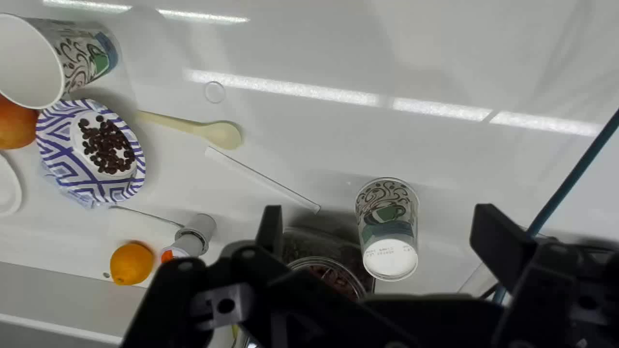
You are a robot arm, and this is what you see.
[request] Can you measure the surface at (229, 134) to the surface at (374, 207) (cm)?
[reply] Close to 20.9 cm.
[request] Let me know the depth of the surface at (254, 233). [cm]
[reply] 54.6 cm or so.
[request] How far would I have to move to get from the surface at (320, 17) to the surface at (256, 256) in a straight line (cm)?
[reply] Around 34.1 cm.
